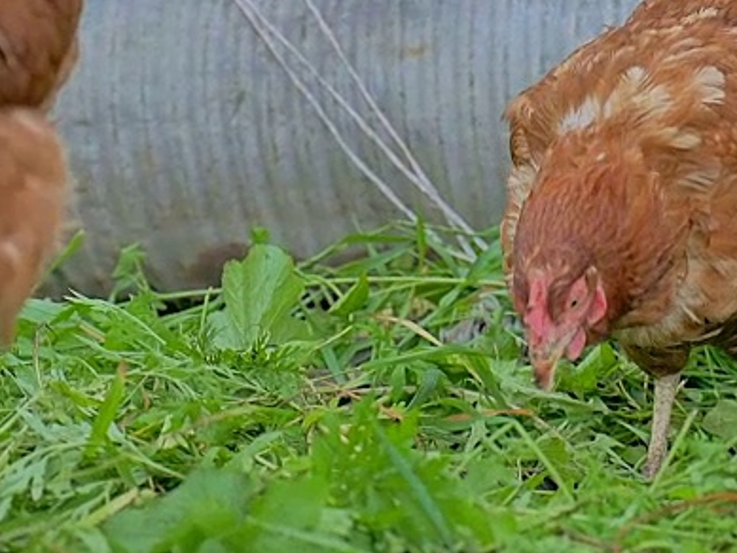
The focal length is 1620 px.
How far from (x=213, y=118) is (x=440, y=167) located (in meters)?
0.56

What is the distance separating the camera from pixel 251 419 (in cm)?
244

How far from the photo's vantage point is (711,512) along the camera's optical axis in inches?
76.0

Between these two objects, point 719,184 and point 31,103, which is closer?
point 31,103

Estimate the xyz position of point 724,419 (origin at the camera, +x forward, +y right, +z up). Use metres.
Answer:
(2.57, 0.57, -0.23)

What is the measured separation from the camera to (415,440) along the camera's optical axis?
2.47 m

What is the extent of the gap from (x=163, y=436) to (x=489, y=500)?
1.64 ft

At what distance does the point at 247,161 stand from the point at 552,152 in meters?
1.52

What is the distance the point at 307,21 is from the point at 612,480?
1784 mm

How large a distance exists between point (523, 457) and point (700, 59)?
25.9 inches

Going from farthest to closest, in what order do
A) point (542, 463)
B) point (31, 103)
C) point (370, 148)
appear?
point (370, 148), point (542, 463), point (31, 103)

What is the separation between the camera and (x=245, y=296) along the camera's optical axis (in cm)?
297

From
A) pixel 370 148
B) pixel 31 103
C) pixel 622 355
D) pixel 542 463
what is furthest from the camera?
pixel 370 148

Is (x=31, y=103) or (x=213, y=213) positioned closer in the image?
(x=31, y=103)

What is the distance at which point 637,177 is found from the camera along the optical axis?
223 centimetres

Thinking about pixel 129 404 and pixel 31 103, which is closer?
pixel 31 103

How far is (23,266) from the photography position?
1.84 metres

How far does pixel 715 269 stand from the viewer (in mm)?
2325

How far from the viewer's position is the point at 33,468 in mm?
2154

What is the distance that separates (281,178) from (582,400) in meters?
1.25

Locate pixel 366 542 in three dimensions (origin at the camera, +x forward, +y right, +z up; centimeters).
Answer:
(185, 0, -30)

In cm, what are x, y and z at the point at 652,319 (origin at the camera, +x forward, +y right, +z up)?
(229, 40, -6)

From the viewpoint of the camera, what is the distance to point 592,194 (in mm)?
2174
